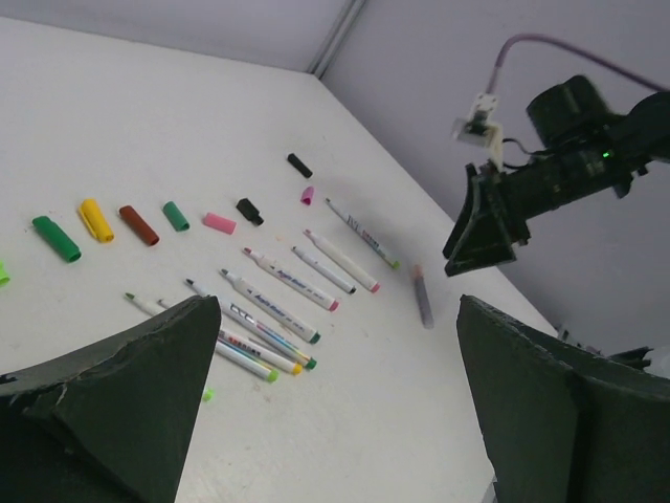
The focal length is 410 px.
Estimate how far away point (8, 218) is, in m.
0.308
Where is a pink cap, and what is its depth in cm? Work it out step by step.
Position in the image: (213, 220)
Opposite edges: (204, 217), (233, 228)
Apparent span = sqrt((233 - 204)^2 + (228 - 217)^2) = 31 px
True span ≈ 3.1 cm
Distance = focal length * true span / apparent span = 410 * 3.1 / 31 = 41.0 cm
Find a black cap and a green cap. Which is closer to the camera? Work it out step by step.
Black cap: at (245, 206), depth ≈ 45.2 cm
Green cap: at (47, 230), depth ≈ 31.0 cm
Depths: 31.0 < 45.2
Answer: green cap
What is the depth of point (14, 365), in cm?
24.9
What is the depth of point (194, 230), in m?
0.402
